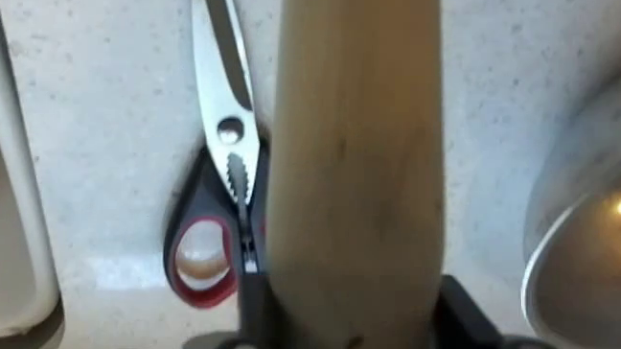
Depth comparison of the spot at <529, 74> and the spot at <387, 284>: the farther is the spot at <529, 74>.
The spot at <244, 337> sits 13 cm from the camera.
The camera sees the spot at <139, 217> at a depth of 35 cm.
The distance between the lens and the spot at <370, 229> is 14 cm.
